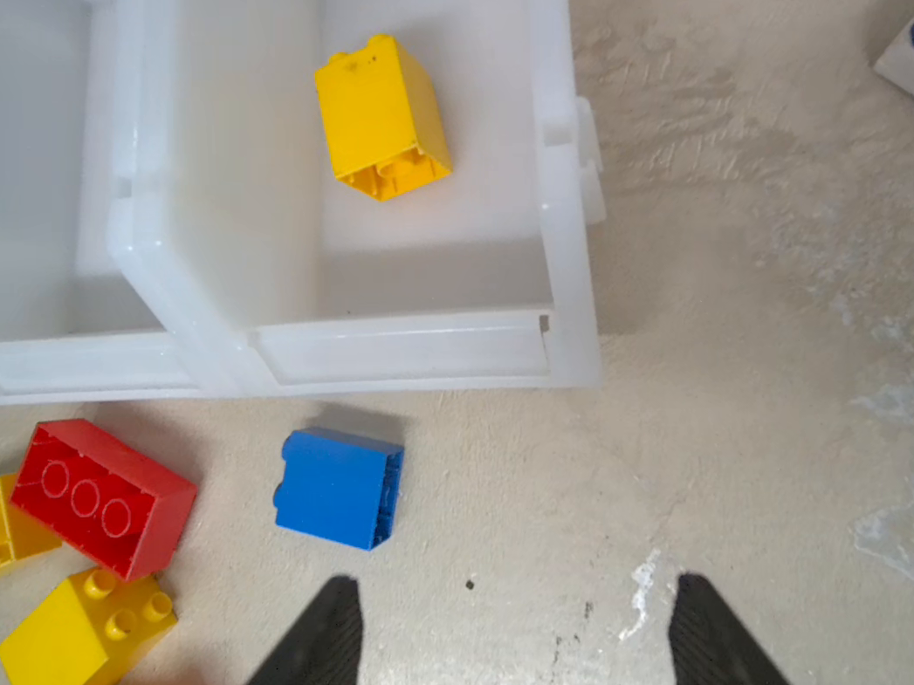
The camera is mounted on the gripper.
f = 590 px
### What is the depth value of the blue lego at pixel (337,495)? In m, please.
0.208 m.

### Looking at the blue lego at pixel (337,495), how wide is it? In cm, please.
4.1 cm.

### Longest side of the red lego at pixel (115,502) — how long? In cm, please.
7.0 cm.

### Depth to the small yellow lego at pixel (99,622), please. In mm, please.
208 mm.

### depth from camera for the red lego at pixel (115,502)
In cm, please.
22.2 cm.

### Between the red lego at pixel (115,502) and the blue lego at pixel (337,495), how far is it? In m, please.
0.089 m.

